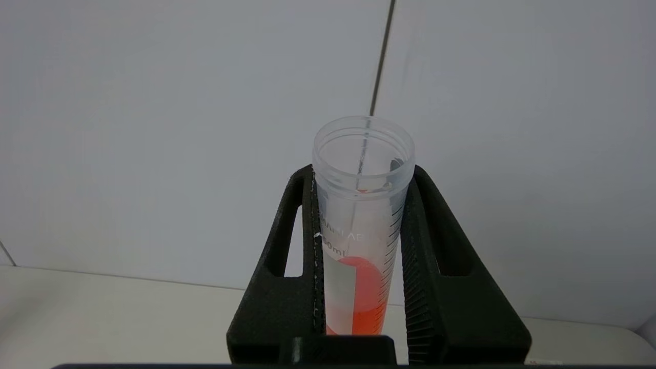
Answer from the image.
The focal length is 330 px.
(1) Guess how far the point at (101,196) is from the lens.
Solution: 34.4 cm
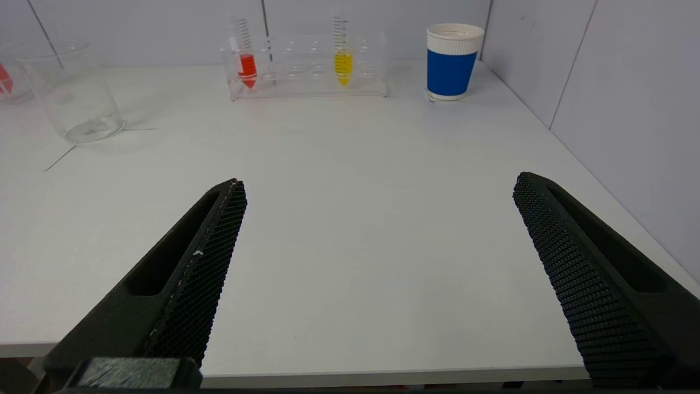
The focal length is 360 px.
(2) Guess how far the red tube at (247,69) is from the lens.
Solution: 52.1 cm
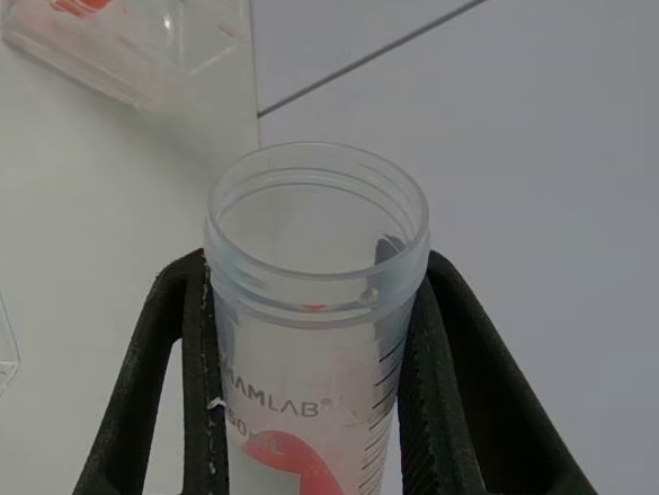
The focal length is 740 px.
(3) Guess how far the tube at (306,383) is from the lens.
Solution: 11.1 cm
